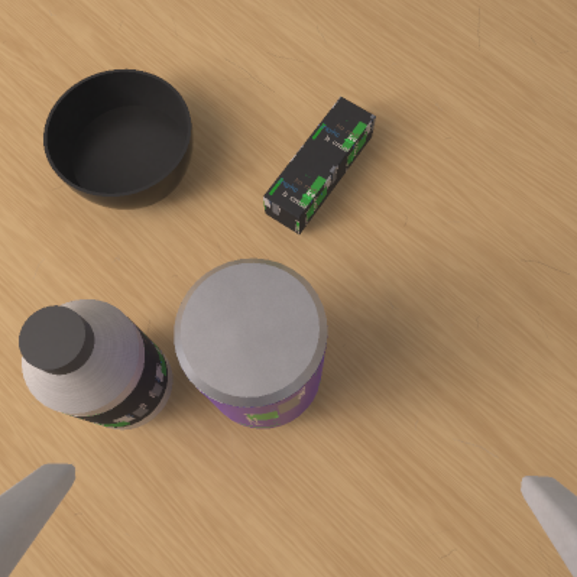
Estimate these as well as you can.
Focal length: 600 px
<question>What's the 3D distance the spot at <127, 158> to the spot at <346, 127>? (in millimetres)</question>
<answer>Roughly 158 millimeters</answer>
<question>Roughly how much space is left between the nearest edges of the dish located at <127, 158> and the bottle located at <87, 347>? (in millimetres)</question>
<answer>Roughly 86 millimeters</answer>
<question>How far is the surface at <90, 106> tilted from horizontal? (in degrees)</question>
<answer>Roughly 75°</answer>
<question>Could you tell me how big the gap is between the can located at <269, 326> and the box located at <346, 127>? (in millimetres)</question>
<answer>Roughly 61 millimeters</answer>
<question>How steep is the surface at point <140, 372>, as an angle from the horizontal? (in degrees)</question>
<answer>Roughly 89°</answer>
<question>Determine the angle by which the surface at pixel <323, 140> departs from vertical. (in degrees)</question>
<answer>Roughly 90°</answer>
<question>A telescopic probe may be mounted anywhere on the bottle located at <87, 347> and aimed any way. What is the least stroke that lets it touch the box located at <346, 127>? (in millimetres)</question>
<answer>Roughly 118 millimeters</answer>
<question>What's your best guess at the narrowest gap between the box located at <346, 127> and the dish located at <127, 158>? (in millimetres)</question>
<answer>Roughly 59 millimeters</answer>
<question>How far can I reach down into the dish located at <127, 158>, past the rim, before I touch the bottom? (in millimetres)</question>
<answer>Roughly 31 millimeters</answer>
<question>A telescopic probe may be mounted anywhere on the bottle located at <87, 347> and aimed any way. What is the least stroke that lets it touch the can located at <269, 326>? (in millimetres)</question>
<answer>Roughly 22 millimeters</answer>
